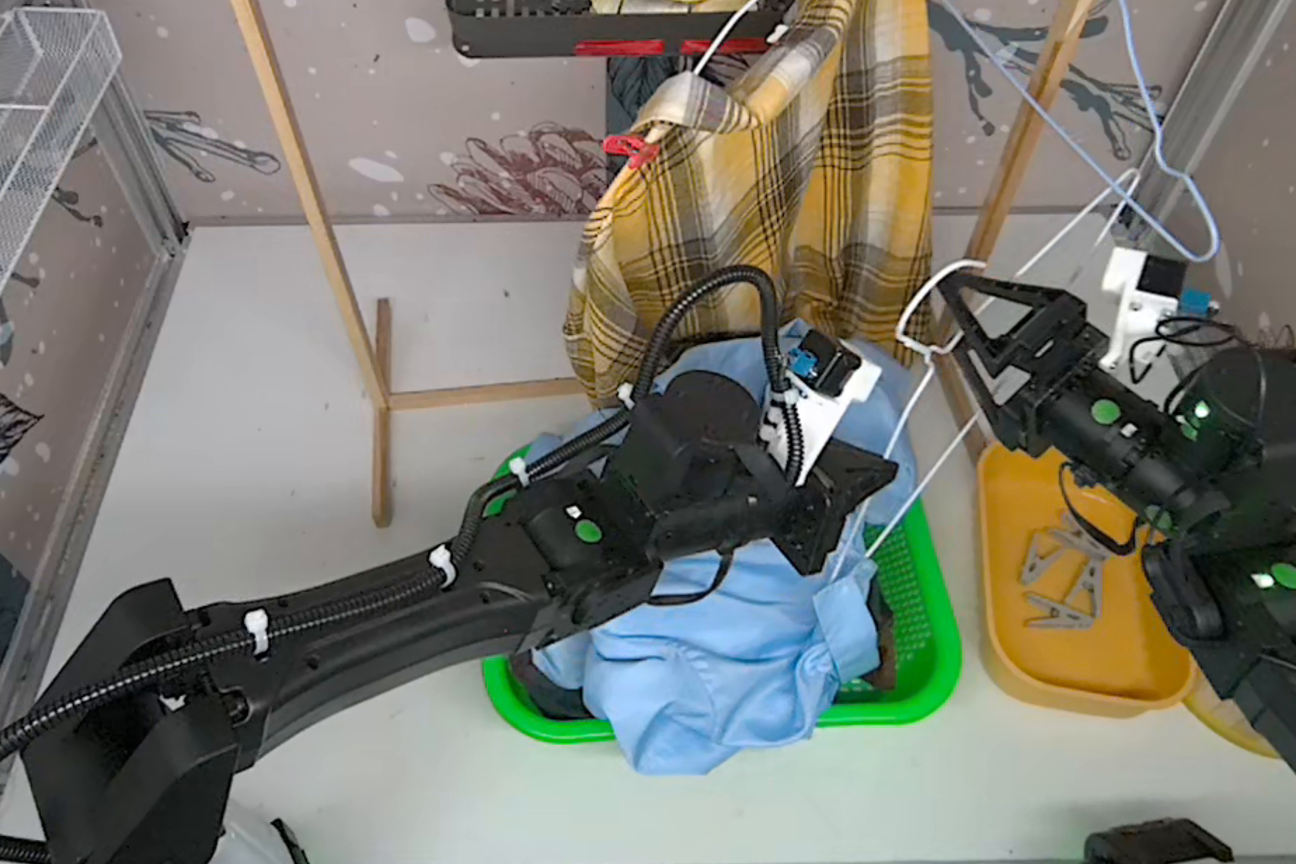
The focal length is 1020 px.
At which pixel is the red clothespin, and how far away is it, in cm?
(638, 156), 69.3 cm
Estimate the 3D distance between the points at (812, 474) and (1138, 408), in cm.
19.8
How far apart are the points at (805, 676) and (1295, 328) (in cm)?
64.8
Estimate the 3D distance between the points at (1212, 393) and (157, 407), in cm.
96.4
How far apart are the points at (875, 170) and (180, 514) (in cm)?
74.9
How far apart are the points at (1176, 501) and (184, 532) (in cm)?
84.1
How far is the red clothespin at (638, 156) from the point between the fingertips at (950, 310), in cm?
24.1
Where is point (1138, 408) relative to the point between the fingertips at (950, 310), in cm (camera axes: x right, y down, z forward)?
8.2, 5.9, -9.2
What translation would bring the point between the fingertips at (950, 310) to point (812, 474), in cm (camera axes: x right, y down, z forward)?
-10.9, 10.2, -6.9
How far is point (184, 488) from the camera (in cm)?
100.6
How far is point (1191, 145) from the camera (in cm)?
117.5
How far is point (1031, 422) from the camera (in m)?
0.628
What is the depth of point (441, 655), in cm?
51.5
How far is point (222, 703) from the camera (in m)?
0.430
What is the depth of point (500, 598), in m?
0.526
